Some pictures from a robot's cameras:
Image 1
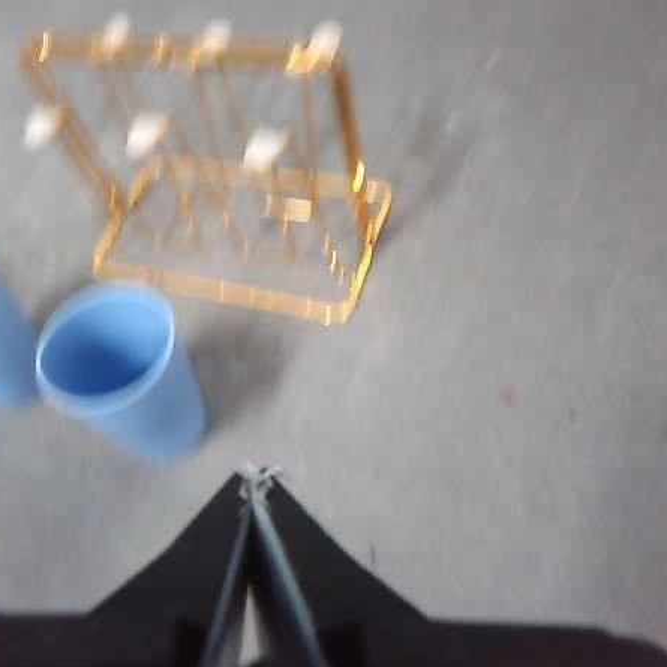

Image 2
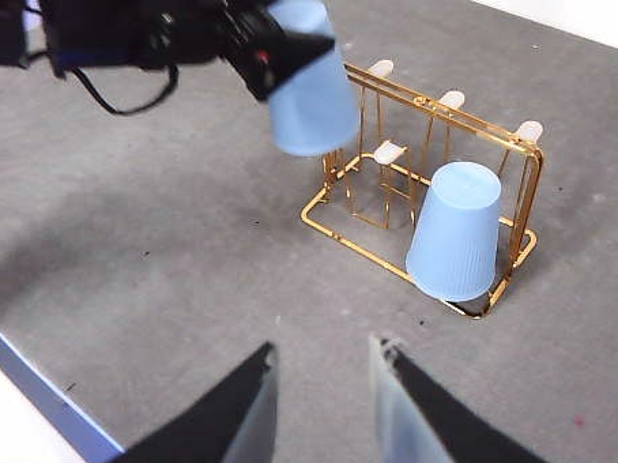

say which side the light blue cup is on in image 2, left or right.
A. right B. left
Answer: A
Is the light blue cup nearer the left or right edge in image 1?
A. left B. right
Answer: A
